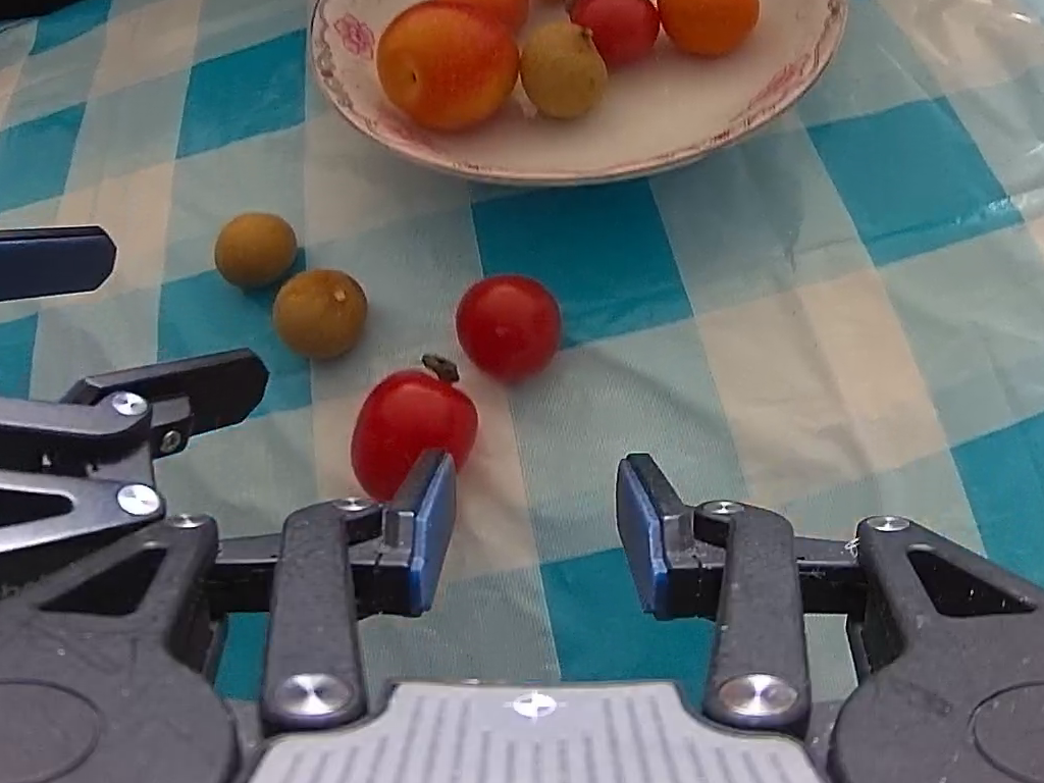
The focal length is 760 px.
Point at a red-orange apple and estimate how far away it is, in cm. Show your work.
Pixel: (448, 65)
Edge pixels: (417, 128), (473, 5)
Span in the image = sqrt((473 - 417)^2 + (128 - 5)^2) = 135 px
True span ≈ 4.1 cm
Depth = focal length * true span / span in the image = 760 * 4.1 / 135 = 23.1 cm
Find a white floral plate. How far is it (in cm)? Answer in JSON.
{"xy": [780, 95], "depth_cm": 20.1}
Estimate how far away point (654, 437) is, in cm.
19.4
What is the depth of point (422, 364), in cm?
21.4
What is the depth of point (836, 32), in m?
0.205
